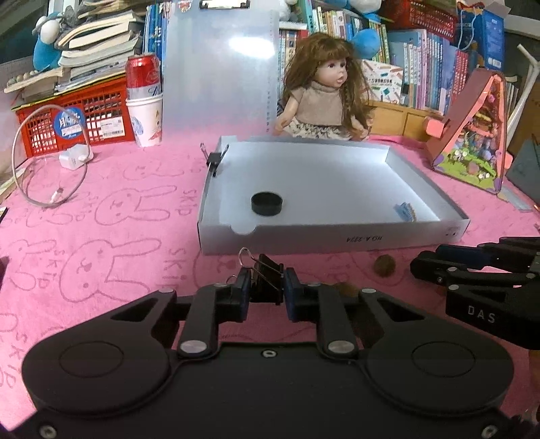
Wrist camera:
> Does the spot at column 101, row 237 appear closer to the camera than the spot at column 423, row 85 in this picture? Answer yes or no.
yes
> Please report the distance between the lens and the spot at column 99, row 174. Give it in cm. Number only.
33.9
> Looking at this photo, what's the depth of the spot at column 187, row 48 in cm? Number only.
39.5
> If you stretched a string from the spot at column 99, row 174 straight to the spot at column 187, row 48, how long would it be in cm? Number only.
28.7
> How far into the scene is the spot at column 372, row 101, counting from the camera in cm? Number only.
51.2
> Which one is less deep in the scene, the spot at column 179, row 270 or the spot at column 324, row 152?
spot at column 179, row 270
